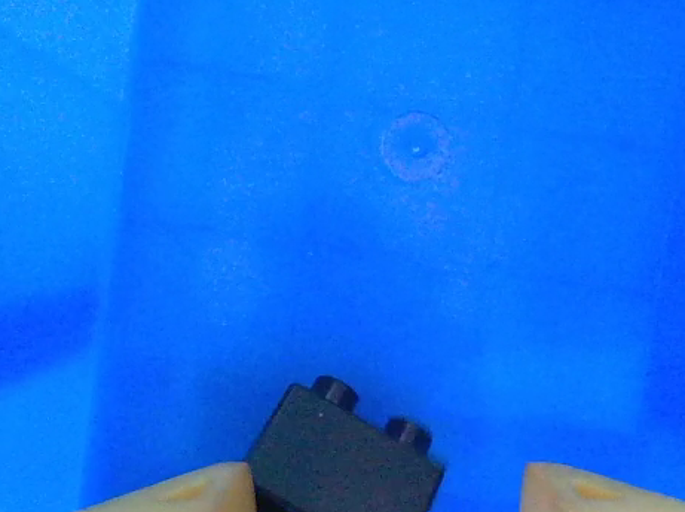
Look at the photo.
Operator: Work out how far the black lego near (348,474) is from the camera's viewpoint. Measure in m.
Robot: 0.103 m.
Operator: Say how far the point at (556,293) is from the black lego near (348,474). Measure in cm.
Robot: 6.4 cm.
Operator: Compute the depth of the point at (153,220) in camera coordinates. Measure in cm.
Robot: 12.8 cm.
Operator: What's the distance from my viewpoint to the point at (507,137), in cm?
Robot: 13.2 cm.
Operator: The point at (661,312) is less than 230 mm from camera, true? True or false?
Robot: True.
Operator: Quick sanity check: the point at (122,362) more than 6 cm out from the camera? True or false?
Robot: True.
